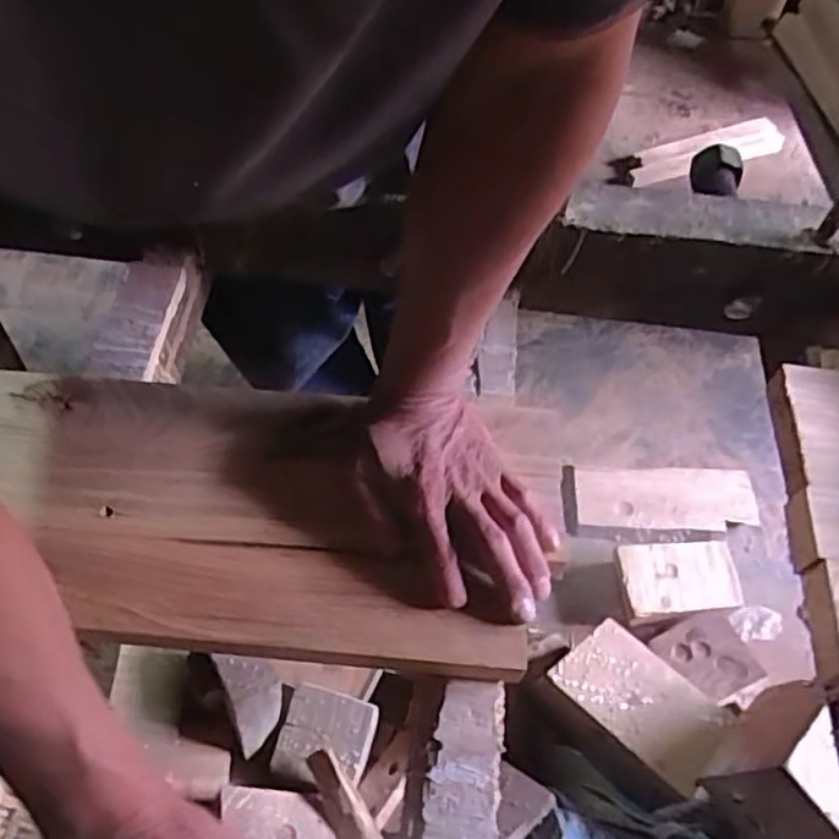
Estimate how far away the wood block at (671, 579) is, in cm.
121.8
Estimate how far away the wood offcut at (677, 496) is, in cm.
134.2
